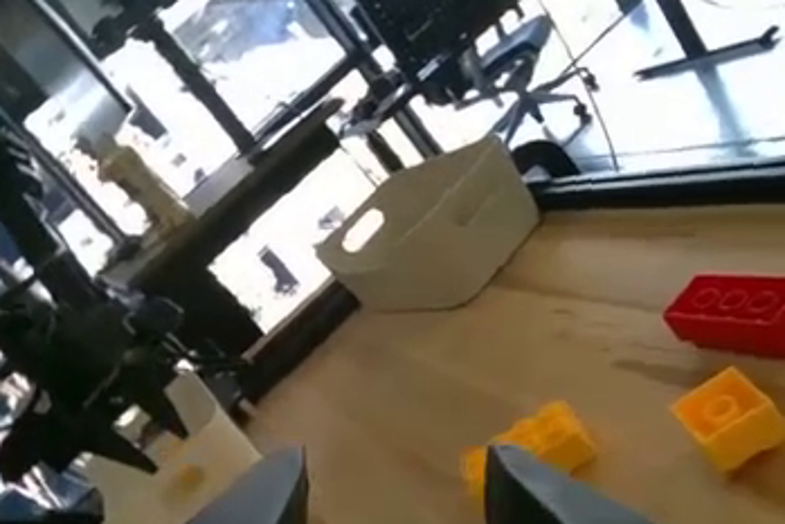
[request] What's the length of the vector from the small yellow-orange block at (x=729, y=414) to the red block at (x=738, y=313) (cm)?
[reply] 7.1 cm
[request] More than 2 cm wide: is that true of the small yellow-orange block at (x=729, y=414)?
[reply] yes
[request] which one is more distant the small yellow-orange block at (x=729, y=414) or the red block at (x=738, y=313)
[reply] the red block
